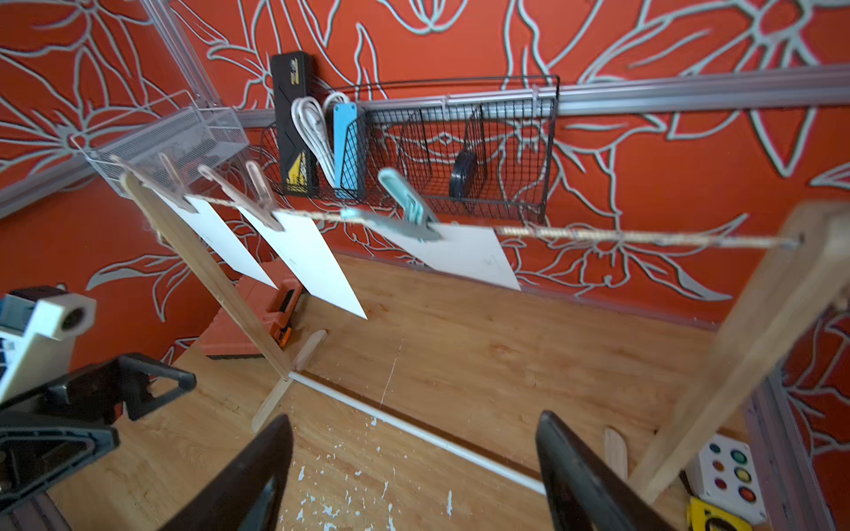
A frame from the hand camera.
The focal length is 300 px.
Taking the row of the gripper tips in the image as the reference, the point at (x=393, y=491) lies below it.
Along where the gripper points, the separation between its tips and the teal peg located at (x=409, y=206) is 11.0 centimeters.
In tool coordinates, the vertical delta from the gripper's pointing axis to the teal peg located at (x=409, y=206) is 3.4 centimeters up.
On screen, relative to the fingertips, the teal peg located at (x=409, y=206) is higher.
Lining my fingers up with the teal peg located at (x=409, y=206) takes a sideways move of 0.6 centimeters left.
